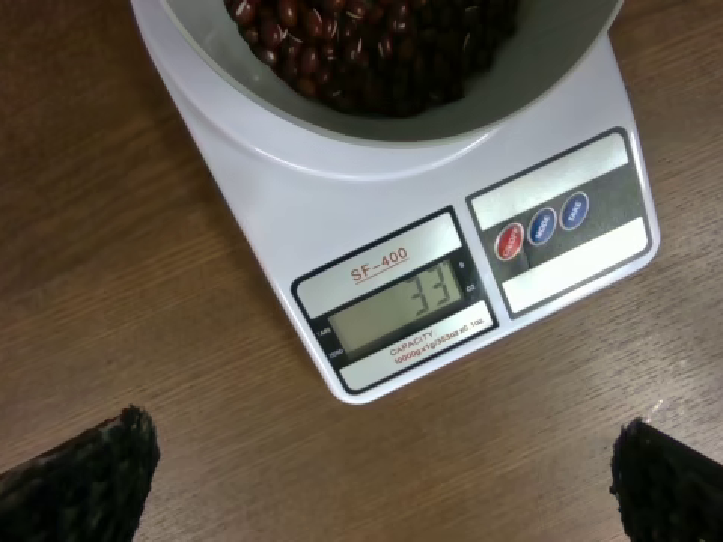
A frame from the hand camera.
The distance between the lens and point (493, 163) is 18.1 cm.
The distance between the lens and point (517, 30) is 14.7 cm.
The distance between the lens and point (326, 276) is 18.6 cm.
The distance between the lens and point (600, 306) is 21.9 cm.
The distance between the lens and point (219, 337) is 20.9 cm.
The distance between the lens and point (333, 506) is 22.8 cm.
